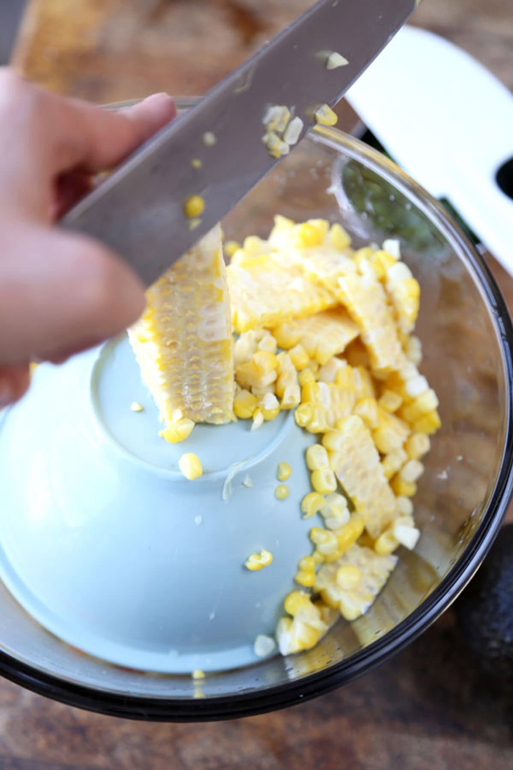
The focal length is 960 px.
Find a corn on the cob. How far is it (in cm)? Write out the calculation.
Location: (188, 337)
Edges: (187, 419), (208, 232)
Apparent size = sqrt((208 - 187)**2 + (419 - 232)**2) = 188 px
Real size ~ 8.0 cm
Distance = focal length * real size / apparent size = 960 * 8.0 / 188 = 40.9 cm
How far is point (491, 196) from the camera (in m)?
0.612
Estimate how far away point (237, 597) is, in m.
0.475
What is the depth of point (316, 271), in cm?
52.0
